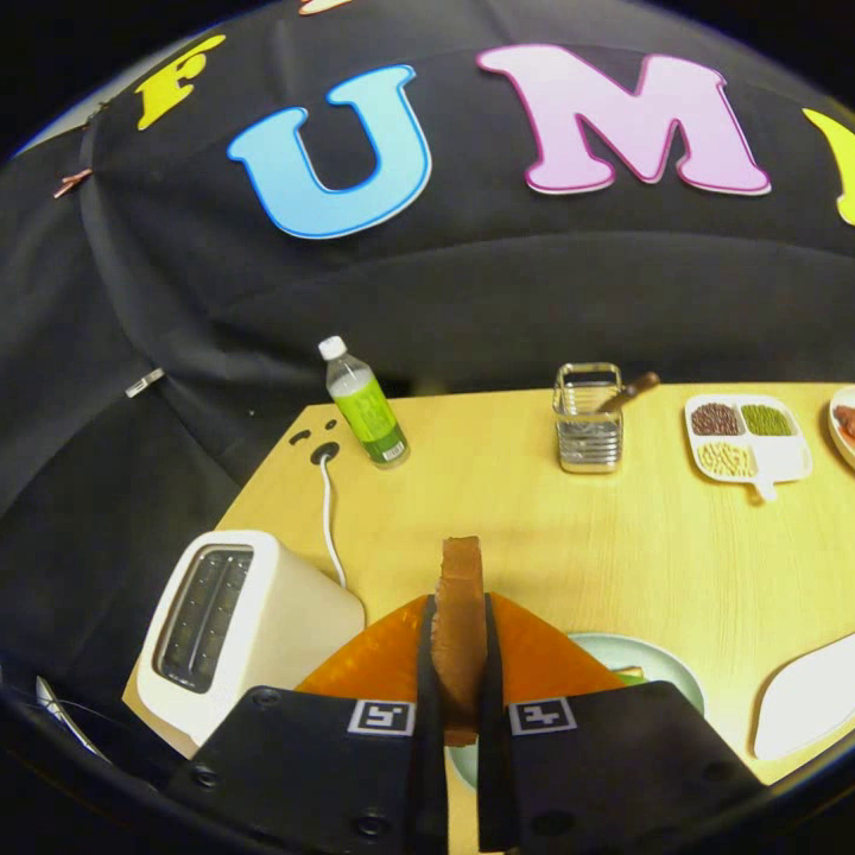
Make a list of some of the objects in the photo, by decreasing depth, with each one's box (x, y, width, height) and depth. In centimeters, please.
1. green plastic bottle: [318, 336, 92, 133], 45.7 cm
2. metal wire basket: [553, 362, 70, 111], 42.5 cm
3. white divided plate: [684, 394, 128, 107], 34.1 cm
4. light green plate: [446, 633, 259, 154], 25.0 cm

